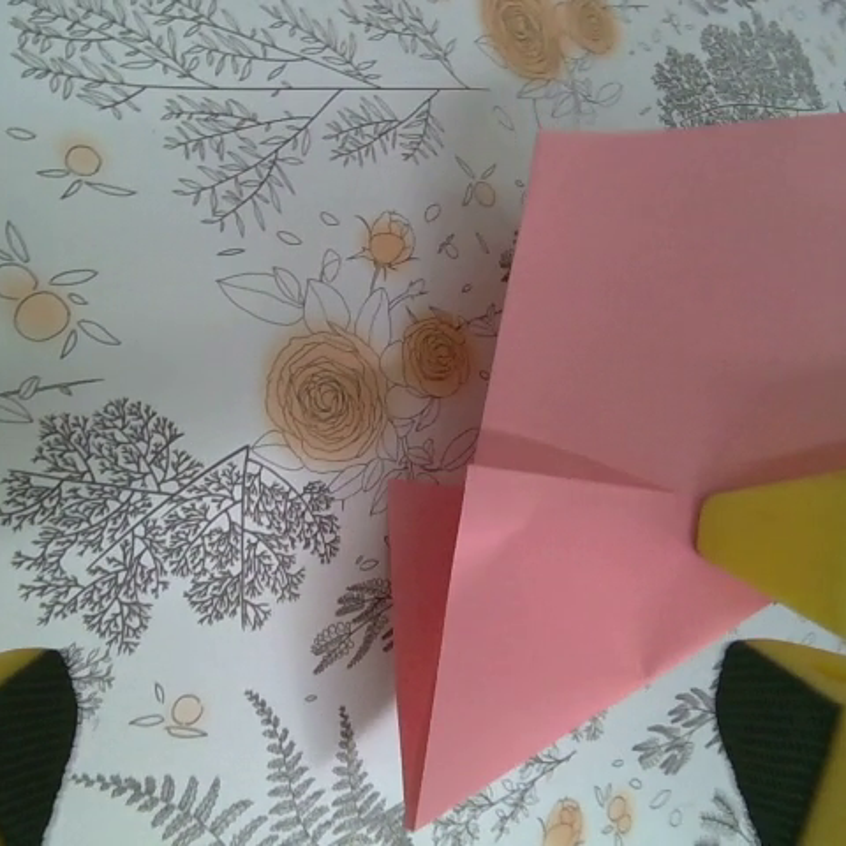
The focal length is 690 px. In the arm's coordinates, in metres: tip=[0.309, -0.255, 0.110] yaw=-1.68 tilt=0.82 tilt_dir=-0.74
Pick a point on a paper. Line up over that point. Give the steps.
Paper: at (719, 295)
Going straight down, the gripper lands at: (194, 619)
Error right in the image: about 0.102 m
Error up in the image: about 0.077 m
Image right, in the arm's axes = (cos(yaw), sin(yaw)) = (cos(-1.68), sin(-1.68)) = (-0.109, -0.994)
Image up, in the arm's axes = (-sin(yaw), cos(yaw)) = (0.994, -0.109)
Move = error right * image right + error up * image up = 0.102 * (-0.109, -0.994) + 0.077 * (0.994, -0.109) = (0.065, -0.110) m
Target = tip + move = (0.309, -0.255) + (0.065, -0.110) = (0.374, -0.365) m
Length of the move = sqrt(0.065^2 + (-0.110)^2) = 0.128 m
Already lined up (within 0.02 m)? 0.128 >= 0.02, so no
